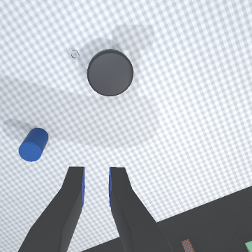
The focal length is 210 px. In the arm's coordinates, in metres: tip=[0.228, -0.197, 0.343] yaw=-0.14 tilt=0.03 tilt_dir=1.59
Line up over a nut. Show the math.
Nut: at (71, 56)
Where the gripper would land: (99, 80)
Error right in the image ≈ -0.053 m
Error up in the image ≈ 0.040 m
Image right, in the arm's axes = (cos(yaw), sin(yaw)) = (cos(-0.14), sin(-0.14)) = (0.990, -0.140)
Image up, in the arm's axes = (-sin(yaw), cos(yaw)) = (0.140, 0.990)
Move = error right * image right + error up * image up = -0.053 * (0.990, -0.140) + 0.040 * (0.140, 0.990) = (-0.047, 0.047) m
Target = tip + move = (0.228, -0.197) + (-0.047, 0.047) = (0.181, -0.150) m
Length of the move = sqrt((-0.047)^2 + 0.047^2) = 0.066 m
Already lined up (within 0.02 m)? 0.066 >= 0.02, so no
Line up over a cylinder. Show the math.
Cylinder: at (33, 144)
Where the gripper would land: (99, 80)
Error right in the image ≈ -0.123 m
Error up in the image ≈ -0.120 m
Image right, in the arm's axes = (cos(yaw), sin(yaw)) = (cos(-0.14), sin(-0.14)) = (0.990, -0.140)
Image up, in the arm's axes = (-sin(yaw), cos(yaw)) = (0.140, 0.990)
Move = error right * image right + error up * image up = -0.123 * (0.990, -0.140) + (-0.120) * (0.140, 0.990) = (-0.139, -0.102) m
Target = tip + move = (0.228, -0.197) + (-0.139, -0.102) = (0.089, -0.299) m
Length of the move = sqrt((-0.139)^2 + (-0.102)^2) = 0.172 m
Already lined up (within 0.02 m)? 0.172 >= 0.02, so no
